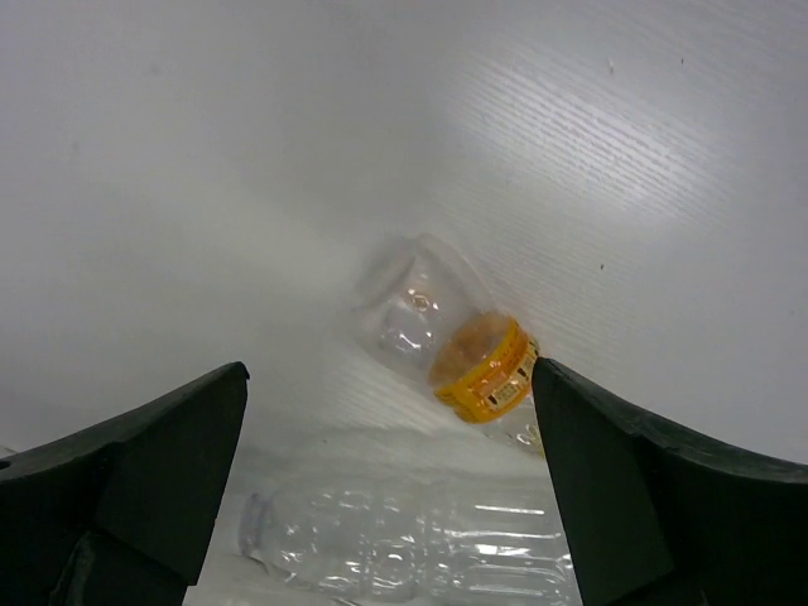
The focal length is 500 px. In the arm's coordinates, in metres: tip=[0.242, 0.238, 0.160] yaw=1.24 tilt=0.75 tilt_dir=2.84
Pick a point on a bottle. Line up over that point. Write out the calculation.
Bottle: at (427, 318)
Spot straight below the gripper: (404, 313)
Error right in the image ≈ 0.013 m
Error up in the image ≈ -0.003 m
Image right, in the arm's axes = (cos(yaw), sin(yaw)) = (cos(1.24), sin(1.24)) = (0.325, 0.946)
Image up, in the arm's axes = (-sin(yaw), cos(yaw)) = (-0.946, 0.325)
Move = error right · image right + error up · image up = 0.013 · (0.325, 0.946) + (-0.003) · (-0.946, 0.325) = (0.007, 0.011) m
Goal = tip + move = (0.242, 0.238) + (0.007, 0.011) = (0.249, 0.249) m
Length of the move = √(0.007² + 0.011²) = 0.013 m
Lined up to begin with (within 0.02 m)? 0.013 < 0.02, so yes
